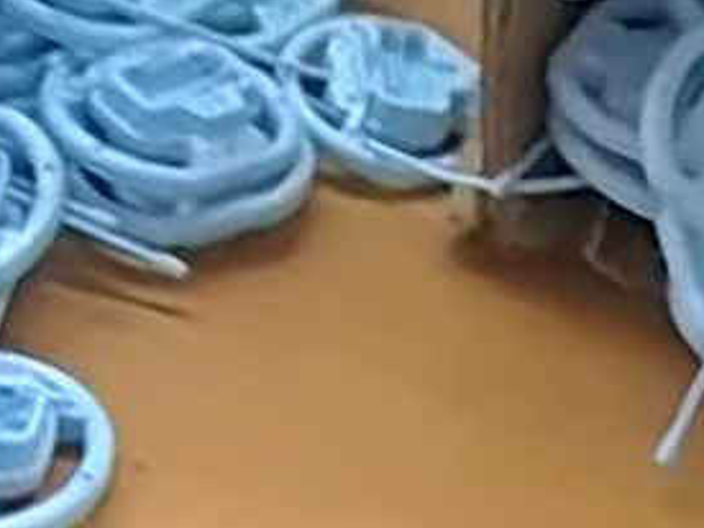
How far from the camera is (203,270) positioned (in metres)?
0.677

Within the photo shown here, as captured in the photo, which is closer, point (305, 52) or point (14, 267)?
point (14, 267)

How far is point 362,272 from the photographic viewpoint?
68.7 cm

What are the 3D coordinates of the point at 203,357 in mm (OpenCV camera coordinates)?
(-62, 39, 670)

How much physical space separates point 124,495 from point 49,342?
0.094m

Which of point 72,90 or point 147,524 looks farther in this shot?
point 72,90

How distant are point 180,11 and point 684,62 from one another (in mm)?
241

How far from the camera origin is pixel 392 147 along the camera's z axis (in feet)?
2.350

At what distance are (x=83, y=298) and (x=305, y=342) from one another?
0.095 metres

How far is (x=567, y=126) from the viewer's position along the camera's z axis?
24.82 inches

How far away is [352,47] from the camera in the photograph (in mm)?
747

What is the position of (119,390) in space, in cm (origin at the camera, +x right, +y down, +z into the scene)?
(-9.5, 5.2, 65.8)

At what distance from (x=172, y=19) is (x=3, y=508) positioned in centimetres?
25.9

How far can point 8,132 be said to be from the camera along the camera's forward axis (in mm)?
646

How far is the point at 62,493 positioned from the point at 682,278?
23.5 cm

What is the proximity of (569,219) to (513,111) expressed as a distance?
59mm

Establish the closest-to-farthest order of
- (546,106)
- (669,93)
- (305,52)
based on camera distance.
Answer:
(669,93) < (546,106) < (305,52)

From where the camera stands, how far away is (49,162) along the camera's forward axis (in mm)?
647

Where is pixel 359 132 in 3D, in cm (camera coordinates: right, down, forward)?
(0.4, -5.9, 71.6)

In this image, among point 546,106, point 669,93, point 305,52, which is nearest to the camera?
point 669,93

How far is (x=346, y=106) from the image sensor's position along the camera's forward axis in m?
0.721

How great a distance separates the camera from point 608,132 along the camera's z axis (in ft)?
2.047

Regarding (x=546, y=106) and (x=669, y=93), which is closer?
(x=669, y=93)
